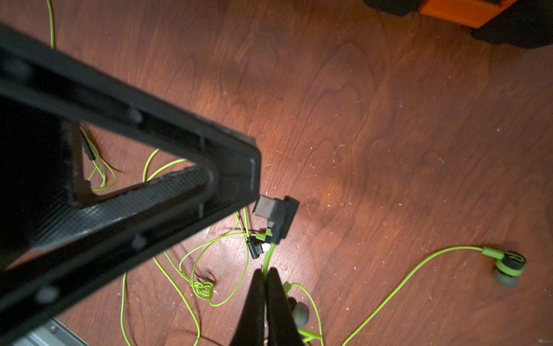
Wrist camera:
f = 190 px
Query: Find the distance between the surface at column 495, row 114 and the camera.
A: 139 millimetres
B: 80 millimetres
Result: A
Query: Is the surface at column 149, row 166 farther from the camera than the surface at column 334, row 33, or is it the other way around?
A: the surface at column 149, row 166
B: the surface at column 334, row 33
Result: A
Query: So how far away from us is the surface at column 347, row 167 in this picture?
A: 113 millimetres
B: 161 millimetres
Result: B
Query: Please verify whether the lens is less than 39 millimetres from the surface at column 260, row 308.
A: No
B: Yes
Result: A
Query: Estimate the camera's range to the surface at column 462, row 61.
A: 140 millimetres
B: 68 millimetres
Result: A
Query: Please determine how far apart the surface at column 260, row 308 and the surface at column 495, row 114 are.
A: 198 millimetres
B: 101 millimetres
C: 387 millimetres
Result: A
